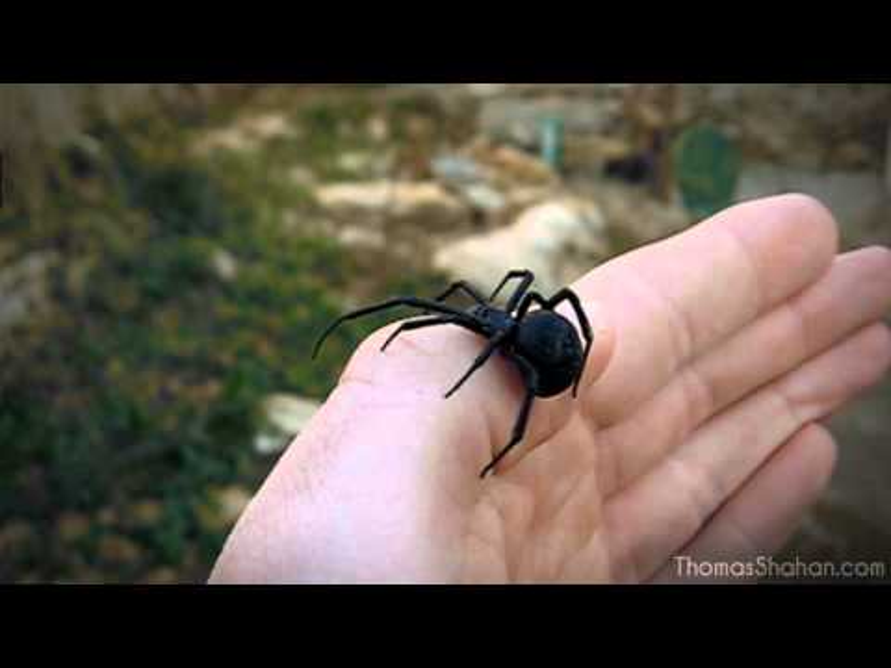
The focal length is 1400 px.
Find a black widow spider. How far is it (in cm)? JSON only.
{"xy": [509, 336], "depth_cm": 22.3}
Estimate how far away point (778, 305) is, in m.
0.27
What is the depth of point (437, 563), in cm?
19.2
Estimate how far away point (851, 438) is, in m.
0.27
